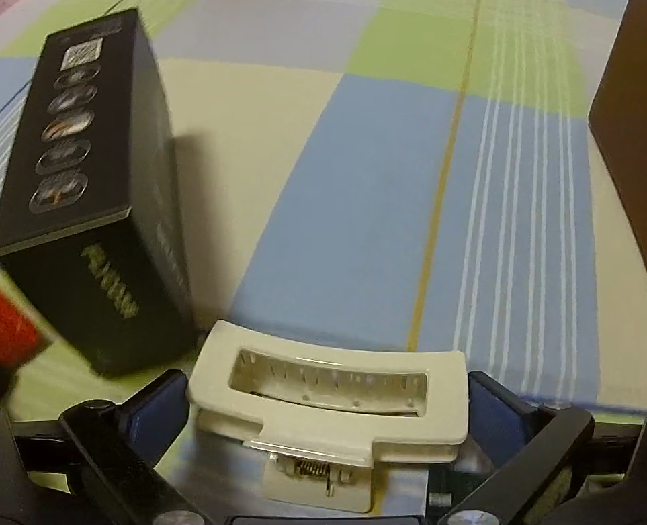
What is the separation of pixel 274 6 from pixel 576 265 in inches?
10.70

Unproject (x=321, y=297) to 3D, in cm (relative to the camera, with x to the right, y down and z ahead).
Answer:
(-0.1, 1.3, 19.3)

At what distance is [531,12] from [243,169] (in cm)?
26.9

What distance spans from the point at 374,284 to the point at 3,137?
9.51 inches

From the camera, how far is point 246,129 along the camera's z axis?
0.251 meters

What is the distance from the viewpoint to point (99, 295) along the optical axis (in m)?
0.138

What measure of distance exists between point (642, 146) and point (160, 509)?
0.764 ft

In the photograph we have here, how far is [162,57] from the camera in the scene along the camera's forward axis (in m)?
0.296

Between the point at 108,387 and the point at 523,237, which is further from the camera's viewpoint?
the point at 523,237

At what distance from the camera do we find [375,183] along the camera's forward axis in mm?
226

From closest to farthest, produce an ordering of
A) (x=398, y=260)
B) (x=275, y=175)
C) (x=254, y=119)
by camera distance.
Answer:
(x=398, y=260) < (x=275, y=175) < (x=254, y=119)

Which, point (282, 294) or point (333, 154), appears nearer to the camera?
point (282, 294)

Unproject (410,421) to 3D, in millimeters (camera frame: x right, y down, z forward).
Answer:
(23, 41, 126)

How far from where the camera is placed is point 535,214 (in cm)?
21.4

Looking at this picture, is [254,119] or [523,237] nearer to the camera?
[523,237]

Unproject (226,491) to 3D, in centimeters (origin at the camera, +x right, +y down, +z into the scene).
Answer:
(-3.1, 7.3, 14.8)

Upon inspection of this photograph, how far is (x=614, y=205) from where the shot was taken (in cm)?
21.8

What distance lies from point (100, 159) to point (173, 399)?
0.224 feet

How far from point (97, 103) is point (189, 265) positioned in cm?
8.0

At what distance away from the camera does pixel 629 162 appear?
20.7 centimetres

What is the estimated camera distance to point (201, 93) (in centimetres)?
27.0

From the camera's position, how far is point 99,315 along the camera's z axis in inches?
5.74

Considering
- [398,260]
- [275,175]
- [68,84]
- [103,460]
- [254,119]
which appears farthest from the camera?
[254,119]
